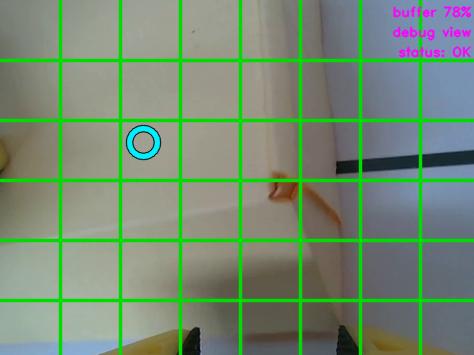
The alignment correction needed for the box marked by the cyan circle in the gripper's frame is 1.1 inches left and 1.8 inches up.
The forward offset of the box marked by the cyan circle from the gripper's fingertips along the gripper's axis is 0.7 inches.
